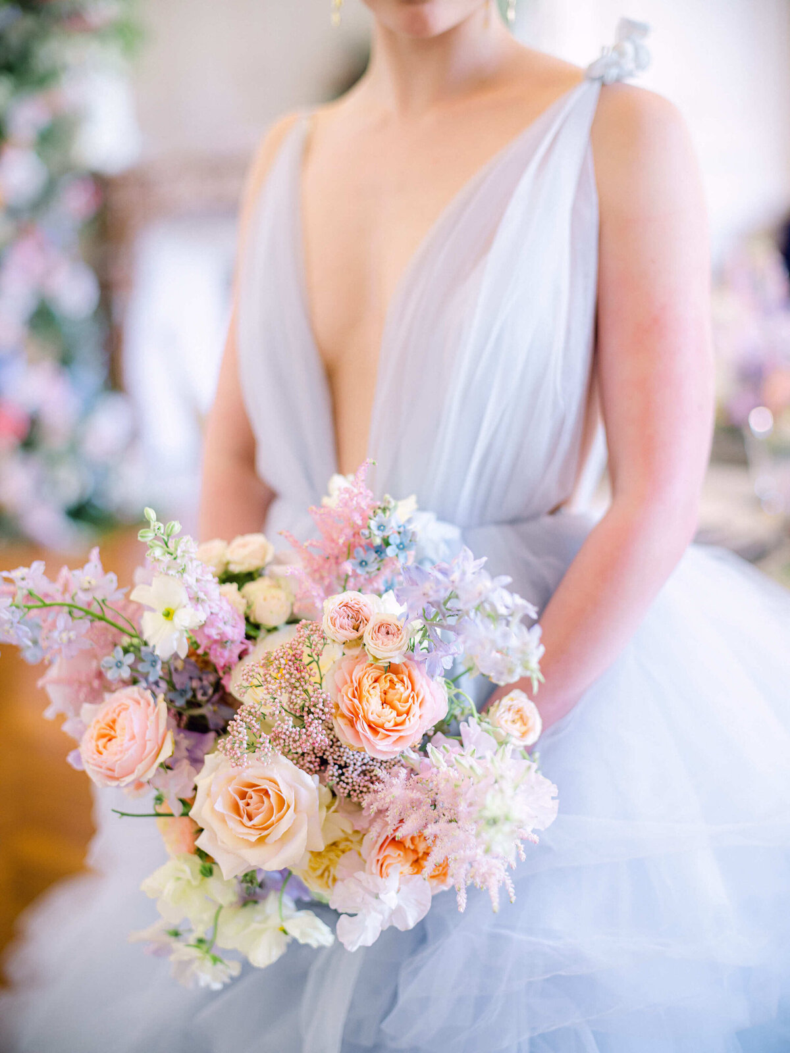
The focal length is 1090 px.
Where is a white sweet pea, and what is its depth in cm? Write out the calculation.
Position in the image: (377, 905)
Endpoints: (338, 919), (430, 890)
Apparent span = √((430 - 338)² + (919 - 890)²) = 96 px
Physical span ≈ 5.8 cm
Depth = focal length × physical span / apparent span = 1090 × 5.8 / 96 = 65.9 cm
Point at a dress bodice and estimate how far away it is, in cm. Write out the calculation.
Position in the image: (445, 335)
Endpoints: (276, 529), (638, 52)
Apparent span = √((638 - 276)² + (529 - 52)²) = 599 px
Physical span ≈ 46.4 cm
Depth = focal length × physical span / apparent span = 1090 × 46.4 / 599 = 84.4 cm
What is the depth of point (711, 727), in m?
0.784
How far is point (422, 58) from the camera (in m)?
0.893
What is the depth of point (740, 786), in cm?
74.8
